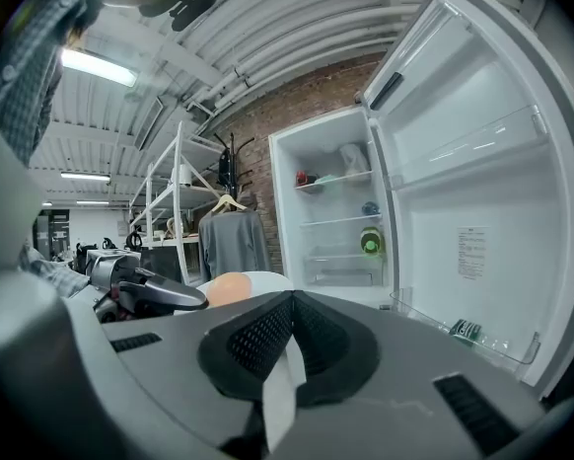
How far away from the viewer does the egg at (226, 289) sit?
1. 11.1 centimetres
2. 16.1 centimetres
2
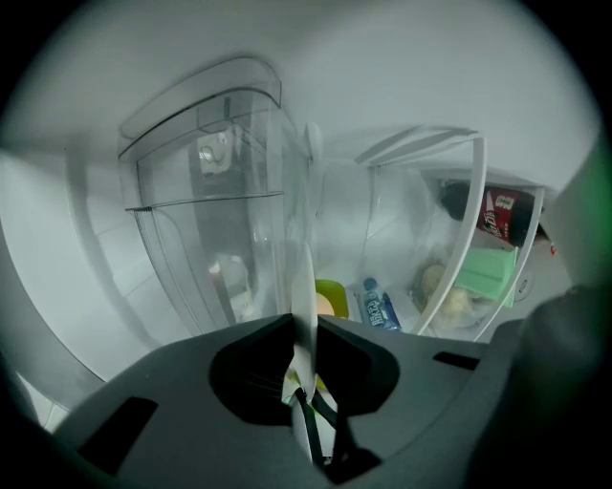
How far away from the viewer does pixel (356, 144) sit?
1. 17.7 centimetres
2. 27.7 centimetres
1
